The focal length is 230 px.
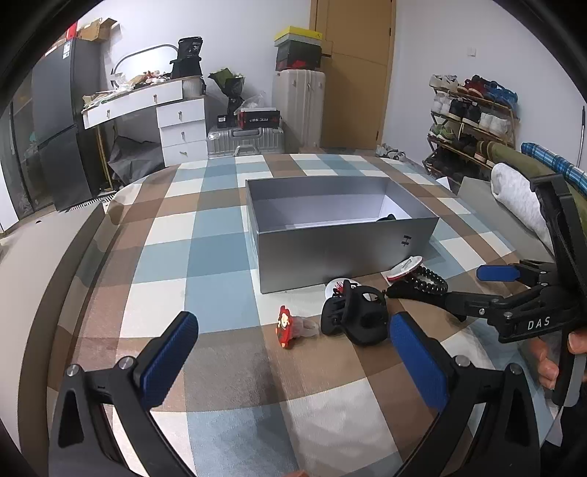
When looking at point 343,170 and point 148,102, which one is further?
point 148,102

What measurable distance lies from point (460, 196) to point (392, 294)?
1.365 feet

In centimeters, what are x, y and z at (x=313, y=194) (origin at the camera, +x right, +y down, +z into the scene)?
(2.2, -6.5, 25.3)

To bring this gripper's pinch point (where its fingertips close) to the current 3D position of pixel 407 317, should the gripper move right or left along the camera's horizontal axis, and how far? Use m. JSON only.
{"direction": "right", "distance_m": 0.056}

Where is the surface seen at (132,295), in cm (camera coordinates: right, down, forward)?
(-15.7, 4.3, 17.6)

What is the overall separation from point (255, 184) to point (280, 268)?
9.9 cm

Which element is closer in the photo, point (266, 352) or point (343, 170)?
point (266, 352)

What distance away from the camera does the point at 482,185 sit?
37.8cm

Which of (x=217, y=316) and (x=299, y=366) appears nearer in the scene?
(x=299, y=366)

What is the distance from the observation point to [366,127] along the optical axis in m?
2.031

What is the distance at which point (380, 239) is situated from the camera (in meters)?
0.189

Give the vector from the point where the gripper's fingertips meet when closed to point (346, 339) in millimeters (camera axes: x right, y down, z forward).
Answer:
(41, 34, 33)

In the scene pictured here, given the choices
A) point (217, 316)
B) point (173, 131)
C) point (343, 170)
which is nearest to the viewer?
point (217, 316)

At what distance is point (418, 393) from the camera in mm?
124

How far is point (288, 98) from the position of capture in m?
1.265

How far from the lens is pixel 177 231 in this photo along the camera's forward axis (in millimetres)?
256

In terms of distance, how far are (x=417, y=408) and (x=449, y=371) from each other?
99 millimetres

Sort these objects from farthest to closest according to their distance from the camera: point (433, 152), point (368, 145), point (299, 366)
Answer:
point (368, 145), point (433, 152), point (299, 366)

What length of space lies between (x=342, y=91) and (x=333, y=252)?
2.202m

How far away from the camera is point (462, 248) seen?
0.268 m

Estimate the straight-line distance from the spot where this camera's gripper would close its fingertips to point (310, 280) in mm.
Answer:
71

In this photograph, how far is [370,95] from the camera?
1802mm

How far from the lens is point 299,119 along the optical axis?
1383 mm

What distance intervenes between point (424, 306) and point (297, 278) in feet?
0.417

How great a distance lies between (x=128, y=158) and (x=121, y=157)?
7.5 cm

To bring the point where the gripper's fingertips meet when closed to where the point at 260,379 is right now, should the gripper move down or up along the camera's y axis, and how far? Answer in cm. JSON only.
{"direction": "down", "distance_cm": 5.3}

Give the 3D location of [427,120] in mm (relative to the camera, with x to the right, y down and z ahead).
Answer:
(1174, -1155, 1496)
